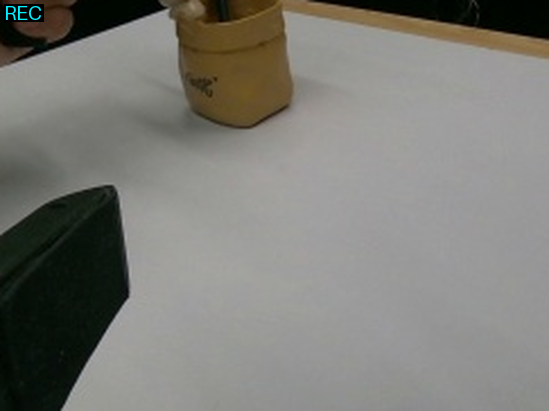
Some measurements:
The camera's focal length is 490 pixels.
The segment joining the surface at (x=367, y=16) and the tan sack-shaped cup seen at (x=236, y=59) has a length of 313 millimeters.
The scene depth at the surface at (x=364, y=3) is 1459 millimeters.
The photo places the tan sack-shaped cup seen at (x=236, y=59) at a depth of 322 millimeters.
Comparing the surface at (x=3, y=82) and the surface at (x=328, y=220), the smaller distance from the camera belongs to the surface at (x=328, y=220).
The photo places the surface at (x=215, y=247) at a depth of 255 millimeters.
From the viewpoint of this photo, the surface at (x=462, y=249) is 228 millimeters away.
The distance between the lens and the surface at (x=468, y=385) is 175 millimeters.
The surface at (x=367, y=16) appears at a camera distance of 571 millimeters.
